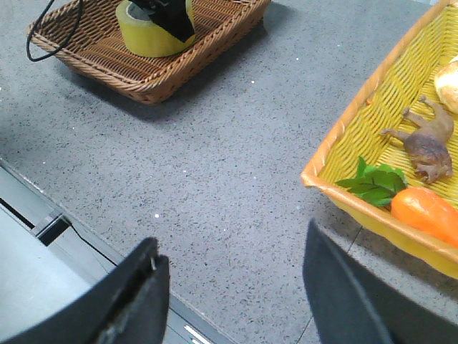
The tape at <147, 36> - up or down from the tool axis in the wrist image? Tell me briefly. Should be up.
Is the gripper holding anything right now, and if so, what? nothing
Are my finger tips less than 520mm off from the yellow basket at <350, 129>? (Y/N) Y.
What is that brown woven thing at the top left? a wicker tray
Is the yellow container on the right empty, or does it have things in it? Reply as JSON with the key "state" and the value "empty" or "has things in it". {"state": "has things in it"}
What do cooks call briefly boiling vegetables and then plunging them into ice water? blanching
